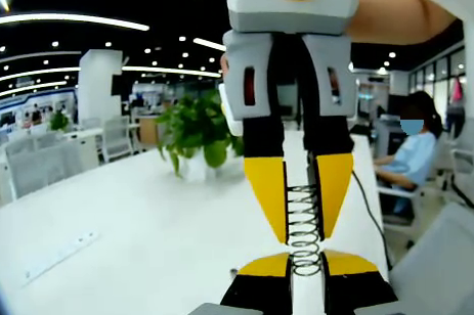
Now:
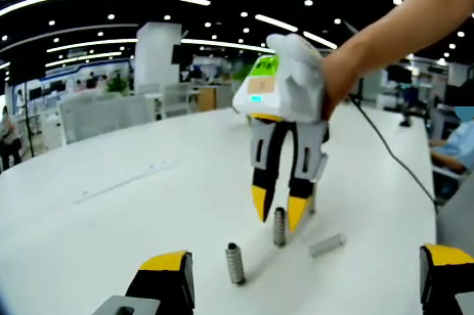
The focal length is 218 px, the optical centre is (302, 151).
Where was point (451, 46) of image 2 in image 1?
[391, 55]
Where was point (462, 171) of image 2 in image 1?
[413, 189]
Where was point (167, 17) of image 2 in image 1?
[108, 44]
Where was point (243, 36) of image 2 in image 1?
[182, 61]
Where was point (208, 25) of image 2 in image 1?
[148, 51]
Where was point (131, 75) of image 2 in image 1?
[76, 106]
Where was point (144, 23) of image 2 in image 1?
[86, 50]
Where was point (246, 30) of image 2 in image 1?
[185, 54]
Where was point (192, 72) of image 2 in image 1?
[135, 100]
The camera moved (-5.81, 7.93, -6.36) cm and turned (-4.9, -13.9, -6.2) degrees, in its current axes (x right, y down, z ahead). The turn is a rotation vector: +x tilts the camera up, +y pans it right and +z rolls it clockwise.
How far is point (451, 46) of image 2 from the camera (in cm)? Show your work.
In image 1: (391, 55)
Lens distortion: too large to triangulate
Estimated depth ≈ 431.9 cm
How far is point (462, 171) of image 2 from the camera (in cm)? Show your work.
In image 1: (413, 189)
Lens distortion: too large to triangulate
Estimated depth ≈ 95.1 cm
